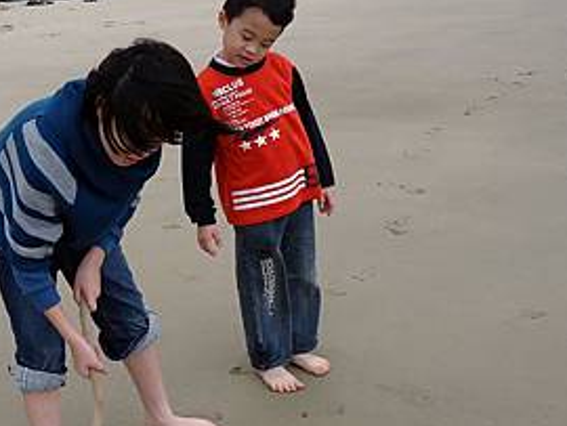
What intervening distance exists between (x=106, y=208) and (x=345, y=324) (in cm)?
123

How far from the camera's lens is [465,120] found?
200 inches

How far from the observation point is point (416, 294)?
3.02m

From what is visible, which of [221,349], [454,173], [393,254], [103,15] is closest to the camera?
[221,349]

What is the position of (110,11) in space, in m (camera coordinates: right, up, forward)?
(-2.17, 2.52, 11.13)

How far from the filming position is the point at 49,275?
1.75 m

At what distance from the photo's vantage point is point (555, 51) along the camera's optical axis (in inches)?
260

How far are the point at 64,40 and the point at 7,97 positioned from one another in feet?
8.57

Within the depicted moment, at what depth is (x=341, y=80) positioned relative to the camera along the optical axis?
20.1 ft

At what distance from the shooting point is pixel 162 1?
12.3 m

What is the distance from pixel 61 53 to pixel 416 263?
525cm

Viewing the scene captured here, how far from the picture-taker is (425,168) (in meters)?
4.30

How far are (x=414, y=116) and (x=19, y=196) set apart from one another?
378cm

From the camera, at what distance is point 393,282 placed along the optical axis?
3.13m

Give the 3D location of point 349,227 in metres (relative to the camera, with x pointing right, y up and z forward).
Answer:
(0.26, -0.06, 3.61)

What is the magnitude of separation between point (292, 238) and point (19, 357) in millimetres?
850

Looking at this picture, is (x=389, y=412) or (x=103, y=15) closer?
(x=389, y=412)

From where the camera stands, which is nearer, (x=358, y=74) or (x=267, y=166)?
(x=267, y=166)

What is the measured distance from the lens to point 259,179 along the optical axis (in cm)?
228

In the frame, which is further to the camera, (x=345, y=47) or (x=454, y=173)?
(x=345, y=47)

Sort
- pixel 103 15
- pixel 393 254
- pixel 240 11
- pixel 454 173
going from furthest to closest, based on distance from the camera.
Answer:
1. pixel 103 15
2. pixel 454 173
3. pixel 393 254
4. pixel 240 11

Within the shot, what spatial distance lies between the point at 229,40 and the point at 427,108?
130 inches

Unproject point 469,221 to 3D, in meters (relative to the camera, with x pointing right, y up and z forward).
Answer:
(0.72, -0.04, 3.64)
